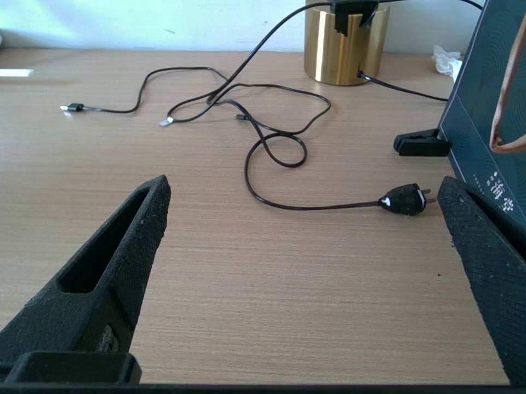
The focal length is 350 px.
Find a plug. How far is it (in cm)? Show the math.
Pixel: (405, 201)
Endpoints: (399, 186), (413, 214)
Size in the image = √((413 - 399)² + (214 - 186)²) = 31 px
Physical size ≈ 3.1 cm
Distance from the camera = focal length · physical size / size in the image = 350 · 3.1 / 31 = 35.0 cm
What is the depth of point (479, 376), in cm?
25.3
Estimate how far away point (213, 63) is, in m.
0.59
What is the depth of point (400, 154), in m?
0.42
